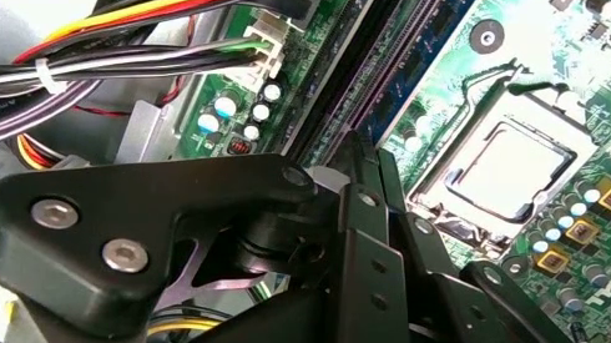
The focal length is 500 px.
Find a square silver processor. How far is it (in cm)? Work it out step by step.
Position in the image: (525, 141)
Opposite edges: (451, 234), (566, 91)
Span in pixels = sqrt((566 - 451)^2 + (234 - 91)^2) = 184 px
Actual span: about 7.2 cm
Depth = focal length * actual span / span in pixels = 500 * 7.2 / 184 = 19.6 cm
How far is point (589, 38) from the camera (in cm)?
16.9
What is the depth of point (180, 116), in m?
0.201
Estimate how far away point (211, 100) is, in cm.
18.4
